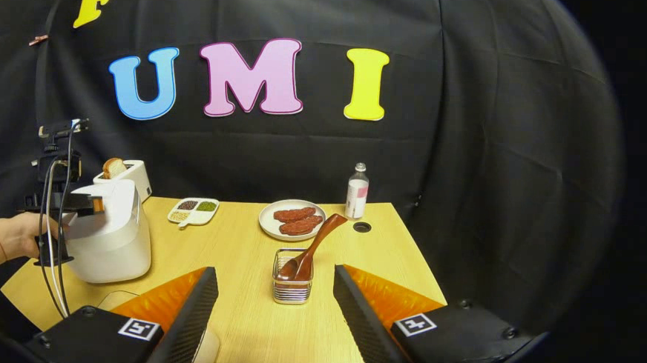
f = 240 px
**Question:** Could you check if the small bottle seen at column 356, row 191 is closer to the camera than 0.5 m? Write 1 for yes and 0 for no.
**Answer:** 0

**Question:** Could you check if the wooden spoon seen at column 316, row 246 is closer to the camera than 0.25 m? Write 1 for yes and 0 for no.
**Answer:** 0

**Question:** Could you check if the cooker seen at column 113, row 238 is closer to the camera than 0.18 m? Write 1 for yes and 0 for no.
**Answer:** 0

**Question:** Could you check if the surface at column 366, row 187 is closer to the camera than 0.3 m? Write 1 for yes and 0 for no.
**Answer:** 0

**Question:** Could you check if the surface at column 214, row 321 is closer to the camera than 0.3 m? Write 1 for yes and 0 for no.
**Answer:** 0

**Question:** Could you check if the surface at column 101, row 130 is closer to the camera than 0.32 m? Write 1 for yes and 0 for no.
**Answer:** 0

